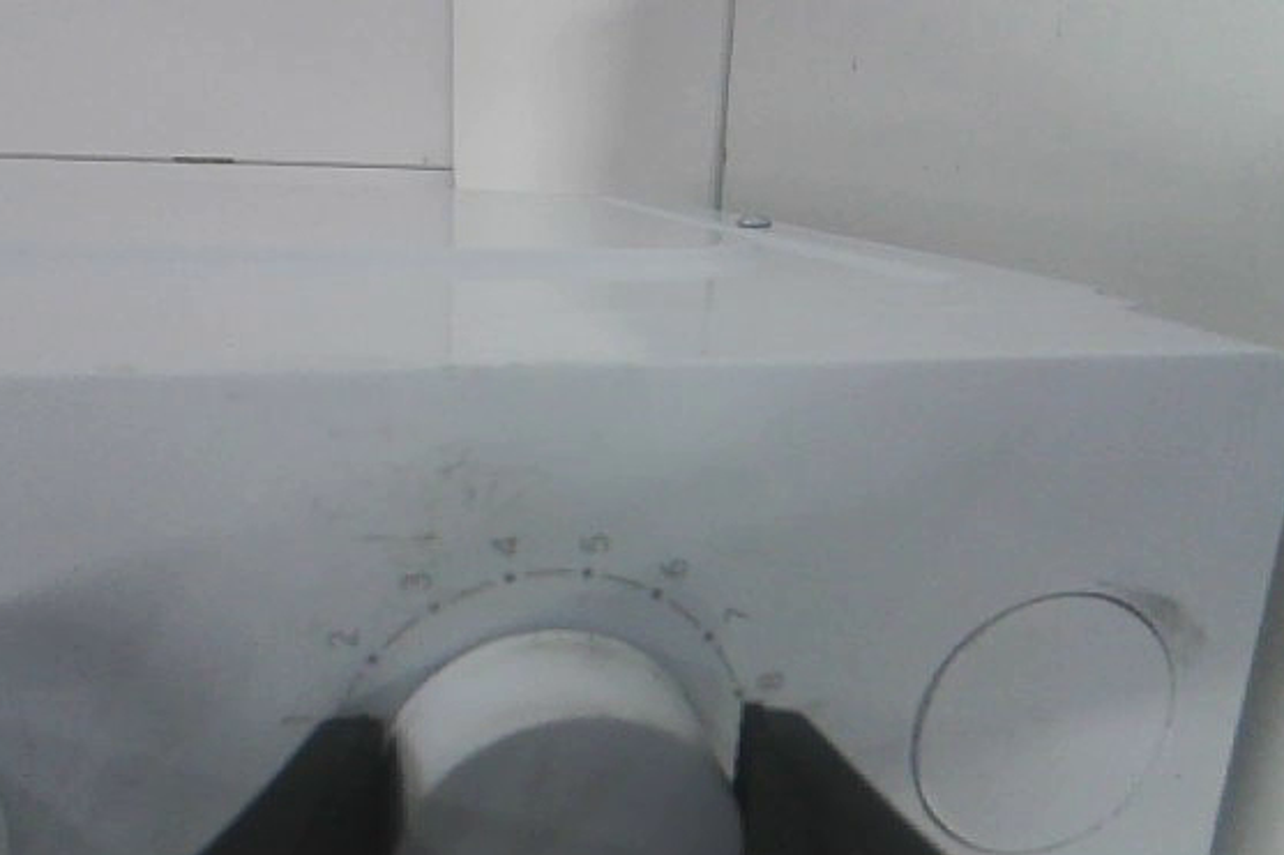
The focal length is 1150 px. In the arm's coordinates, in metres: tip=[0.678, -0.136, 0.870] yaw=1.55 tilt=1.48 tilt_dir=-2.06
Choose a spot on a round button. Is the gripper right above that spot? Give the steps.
Round button: at (1047, 713)
Spot straight below the gripper: (556, 809)
Error right in the image ≈ -0.008 m, after correcting for the viewing angle (in raw pixels, the point is right of the landing spot)
Error up in the image ≈ 0.010 m
Image right, in the arm's axes = (cos(yaw), sin(yaw)) = (cos(1.55), sin(1.55)) = (0.021, 1.000)
Image up, in the arm's axes = (-sin(yaw), cos(yaw)) = (-1.000, 0.021)
Move = error right × image right + error up × image up = -0.008 × (0.021, 1.000) + 0.010 × (-1.000, 0.021) = (-0.010, -0.008) m
Goal = tip + move = (0.678, -0.136) + (-0.010, -0.008) = (0.668, -0.144) m
Length of the move = √((-0.010)² + (-0.008)²) = 0.013 m
Lined up (within 0.02 m)? 0.013 < 0.02, so yes
